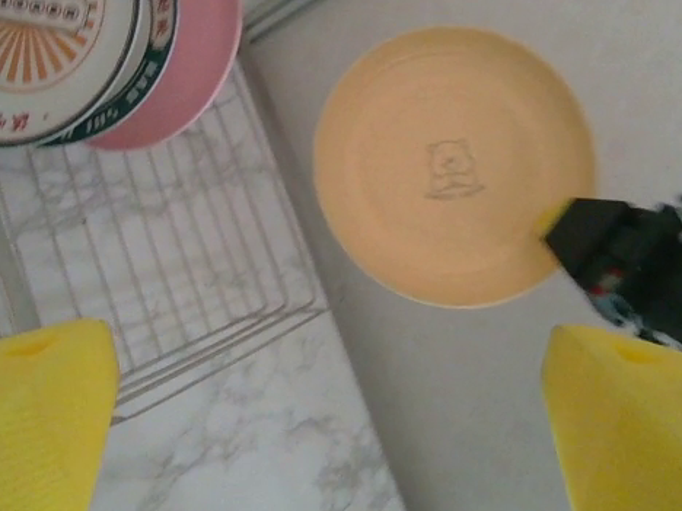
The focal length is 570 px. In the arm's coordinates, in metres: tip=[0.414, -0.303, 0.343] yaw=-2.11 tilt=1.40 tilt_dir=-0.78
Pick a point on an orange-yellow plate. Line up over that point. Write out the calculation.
Orange-yellow plate: at (453, 137)
Spot straight below the gripper: left of the image
Offset right in the image ≈ 0.208 m
Offset up in the image ≈ 0.263 m
Image right, in the arm's axes = (cos(yaw), sin(yaw)) = (cos(-2.11), sin(-2.11)) = (-0.513, -0.858)
Image up, in the arm's axes = (-sin(yaw), cos(yaw)) = (0.858, -0.513)
Move = offset right × image right + offset up × image up = 0.208 × (-0.513, -0.858) + 0.263 × (0.858, -0.513) = (0.119, -0.313) m
New position = tip + move = (0.414, -0.303) + (0.119, -0.313) = (0.533, -0.616) m
Distance to move = √(0.119² + (-0.313)²) = 0.335 m
Lined up already (within 0.02 m)? 0.335 ≥ 0.02, so no
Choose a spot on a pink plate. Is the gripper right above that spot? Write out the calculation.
Pink plate: at (188, 86)
Spot straight below the gripper: left of the image
Offset right in the image ≈ 0.067 m
Offset up in the image ≈ 0.277 m
Image right, in the arm's axes = (cos(yaw), sin(yaw)) = (cos(-2.11), sin(-2.11)) = (-0.513, -0.858)
Image up, in the arm's axes = (-sin(yaw), cos(yaw)) = (0.858, -0.513)
Move = offset right × image right + offset up × image up = 0.067 × (-0.513, -0.858) + 0.277 × (0.858, -0.513) = (0.203, -0.200) m
New position = tip + move = (0.414, -0.303) + (0.203, -0.200) = (0.617, -0.503) m
Distance to move = √(0.203² + (-0.200)²) = 0.285 m
Lined up (within 0.02 m)? 0.285 ≥ 0.02, so no
